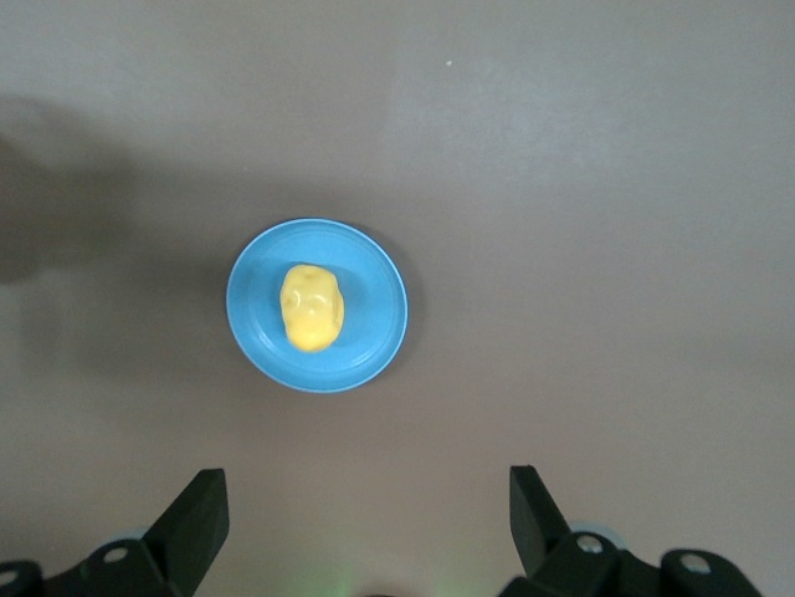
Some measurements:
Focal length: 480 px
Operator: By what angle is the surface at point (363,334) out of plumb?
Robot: 84°
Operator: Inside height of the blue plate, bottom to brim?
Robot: 15mm
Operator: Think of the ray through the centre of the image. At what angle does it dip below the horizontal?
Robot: 73°
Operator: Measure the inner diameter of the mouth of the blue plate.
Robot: 187mm
